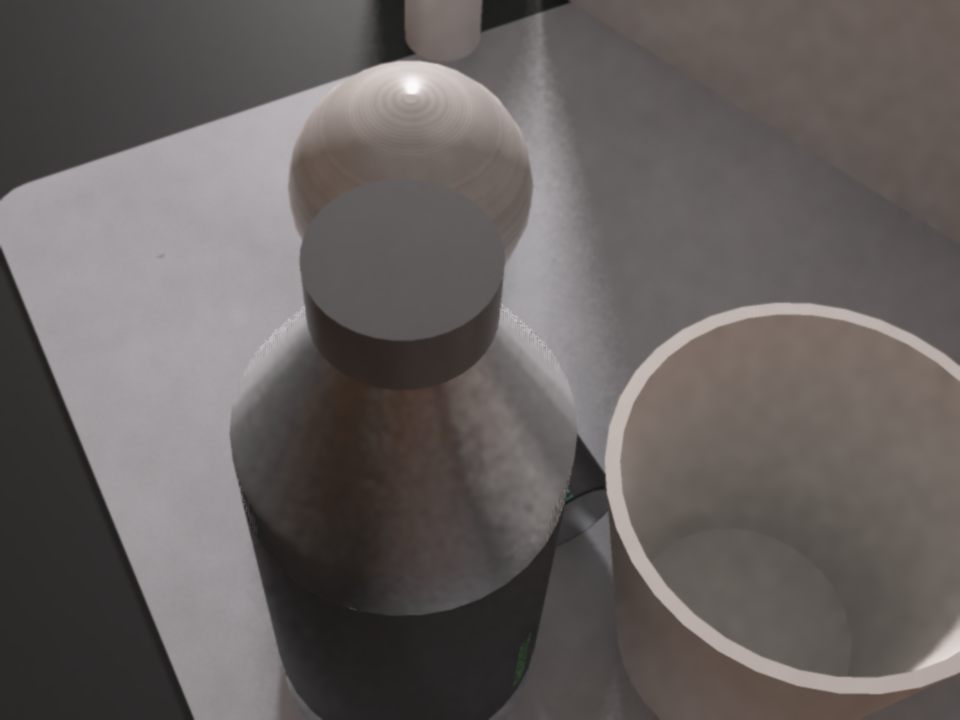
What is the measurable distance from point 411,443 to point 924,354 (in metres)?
0.13

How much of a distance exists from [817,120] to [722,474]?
143 mm

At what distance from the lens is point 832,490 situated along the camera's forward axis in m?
0.31

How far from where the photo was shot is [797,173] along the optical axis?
1.327 ft

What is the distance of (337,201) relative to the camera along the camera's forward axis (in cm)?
19.2

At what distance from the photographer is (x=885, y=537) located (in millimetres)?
299

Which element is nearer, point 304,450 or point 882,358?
point 304,450

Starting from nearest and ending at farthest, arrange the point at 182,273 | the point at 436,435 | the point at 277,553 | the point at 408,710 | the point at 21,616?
the point at 436,435
the point at 277,553
the point at 408,710
the point at 21,616
the point at 182,273

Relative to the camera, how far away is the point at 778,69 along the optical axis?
0.40 meters

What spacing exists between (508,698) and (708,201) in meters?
0.18

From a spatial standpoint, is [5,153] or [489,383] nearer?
[489,383]

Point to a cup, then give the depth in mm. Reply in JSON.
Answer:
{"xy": [786, 517], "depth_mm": 322}

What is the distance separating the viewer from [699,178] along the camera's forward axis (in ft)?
1.32

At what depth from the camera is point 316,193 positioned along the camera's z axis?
12.88 inches

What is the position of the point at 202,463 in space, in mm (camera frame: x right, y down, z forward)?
(-73, 27, 338)

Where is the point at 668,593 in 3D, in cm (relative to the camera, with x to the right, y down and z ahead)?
(3.5, 4.3, 23.6)

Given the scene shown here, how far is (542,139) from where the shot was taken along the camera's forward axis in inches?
16.07

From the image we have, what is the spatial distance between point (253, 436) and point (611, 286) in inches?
7.20
